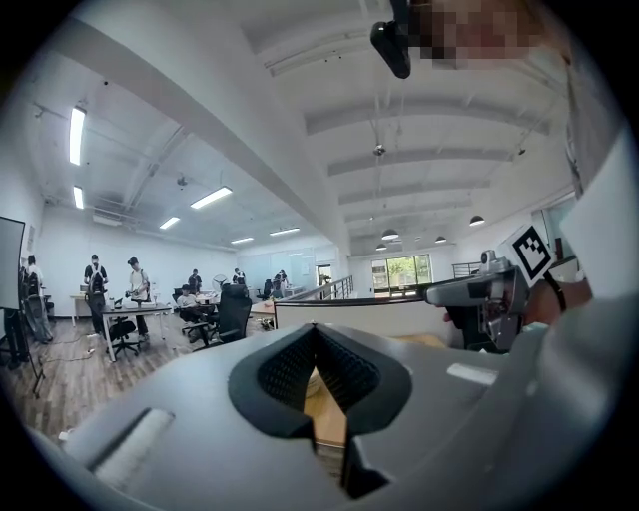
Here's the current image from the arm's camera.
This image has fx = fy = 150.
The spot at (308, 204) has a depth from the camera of 2055 millimeters.
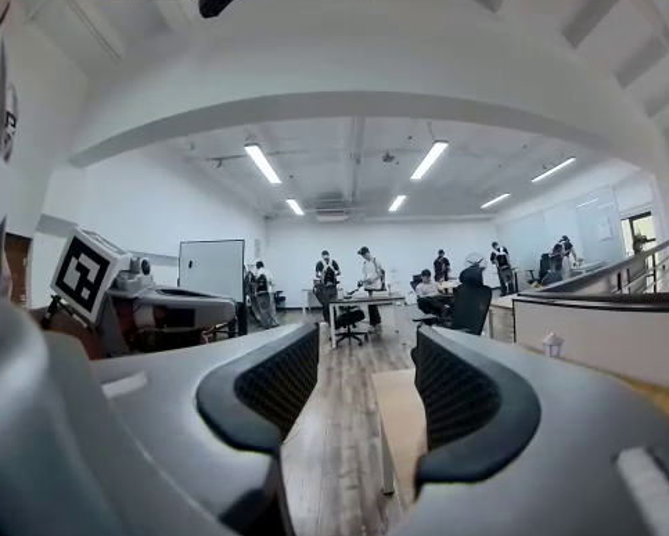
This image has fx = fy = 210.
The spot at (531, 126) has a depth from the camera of 903 millimeters.
